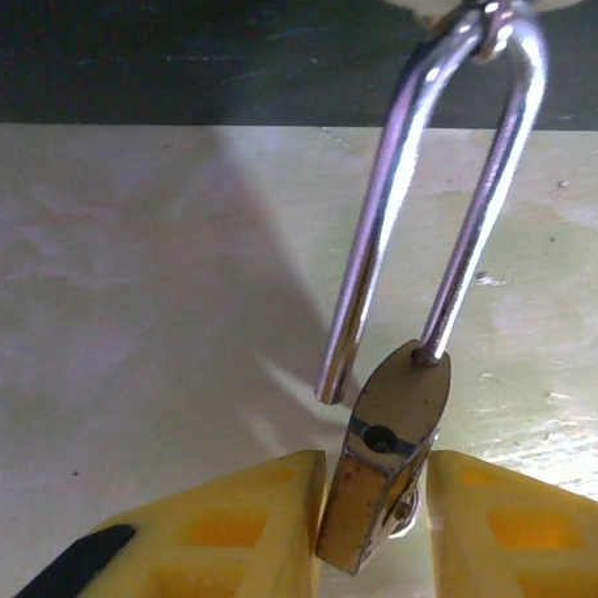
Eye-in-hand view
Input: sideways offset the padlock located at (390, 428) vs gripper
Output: 0.2 cm to the right
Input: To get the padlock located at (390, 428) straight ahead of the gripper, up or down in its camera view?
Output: up
